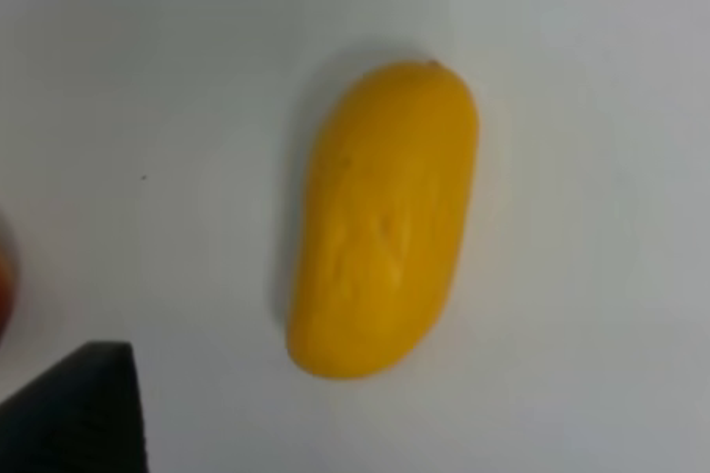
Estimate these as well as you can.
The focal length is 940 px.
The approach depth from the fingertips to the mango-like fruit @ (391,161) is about 16.5 cm.
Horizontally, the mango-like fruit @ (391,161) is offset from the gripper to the left.
